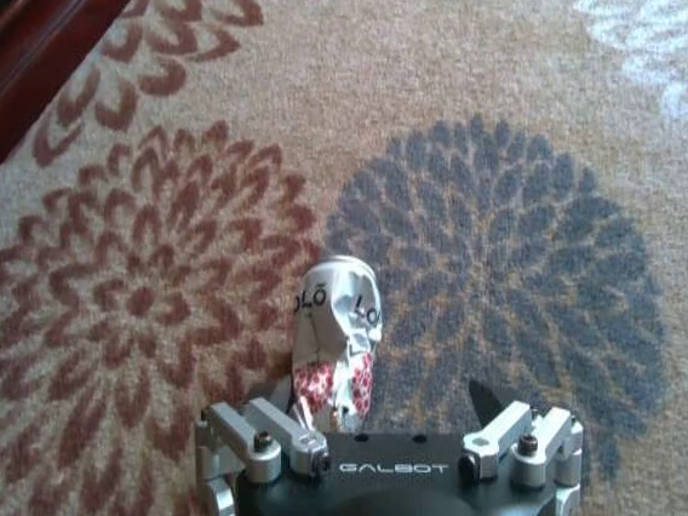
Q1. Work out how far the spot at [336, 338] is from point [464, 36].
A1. roughly 30.9 centimeters

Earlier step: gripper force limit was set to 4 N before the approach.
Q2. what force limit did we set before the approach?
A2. 4 N

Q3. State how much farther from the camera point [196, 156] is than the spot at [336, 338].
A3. roughly 14.7 centimeters

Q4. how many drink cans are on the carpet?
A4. just one

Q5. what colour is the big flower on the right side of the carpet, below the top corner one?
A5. blue-grey

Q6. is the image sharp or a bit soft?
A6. It's a bit soft and grainy, with little fine detail.

